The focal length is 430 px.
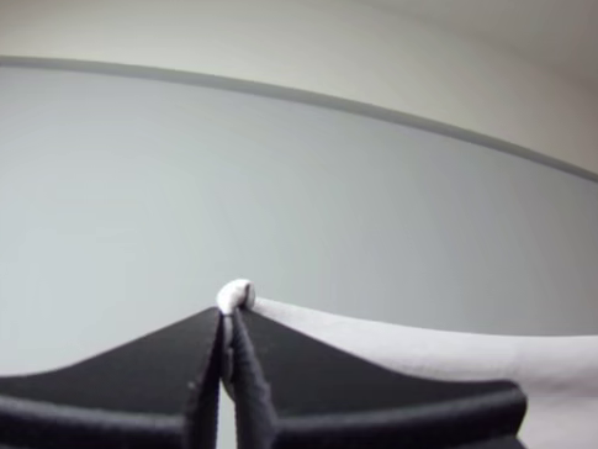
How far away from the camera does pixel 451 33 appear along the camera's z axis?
1138 millimetres

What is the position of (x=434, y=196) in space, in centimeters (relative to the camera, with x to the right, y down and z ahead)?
(29.9, -5.8, 90.4)

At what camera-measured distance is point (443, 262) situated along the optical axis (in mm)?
855

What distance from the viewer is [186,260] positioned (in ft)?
2.424

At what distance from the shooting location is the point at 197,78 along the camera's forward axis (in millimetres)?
887

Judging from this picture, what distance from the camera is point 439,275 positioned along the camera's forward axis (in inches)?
33.13

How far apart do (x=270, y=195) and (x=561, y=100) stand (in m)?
1.058

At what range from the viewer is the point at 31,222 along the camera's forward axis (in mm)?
694

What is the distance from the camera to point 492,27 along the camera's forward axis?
112.7cm

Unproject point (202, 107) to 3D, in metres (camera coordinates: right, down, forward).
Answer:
(-0.198, -0.246, 0.859)

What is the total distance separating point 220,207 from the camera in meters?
0.788

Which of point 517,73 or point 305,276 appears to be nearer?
point 305,276

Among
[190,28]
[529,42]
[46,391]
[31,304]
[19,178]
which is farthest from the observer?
[529,42]

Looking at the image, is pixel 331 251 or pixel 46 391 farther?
pixel 331 251

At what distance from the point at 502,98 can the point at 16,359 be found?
1.324 m

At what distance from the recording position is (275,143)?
862 millimetres

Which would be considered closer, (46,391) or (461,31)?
(46,391)

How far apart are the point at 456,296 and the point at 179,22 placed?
0.889 metres

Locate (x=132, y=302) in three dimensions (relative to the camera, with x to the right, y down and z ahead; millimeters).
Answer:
(-284, 139, 692)

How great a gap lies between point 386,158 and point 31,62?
862 millimetres

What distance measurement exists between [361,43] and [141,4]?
57.7cm

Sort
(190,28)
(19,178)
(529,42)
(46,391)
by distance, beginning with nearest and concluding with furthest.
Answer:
1. (46,391)
2. (19,178)
3. (190,28)
4. (529,42)

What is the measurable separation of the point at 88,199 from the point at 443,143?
31.15 inches
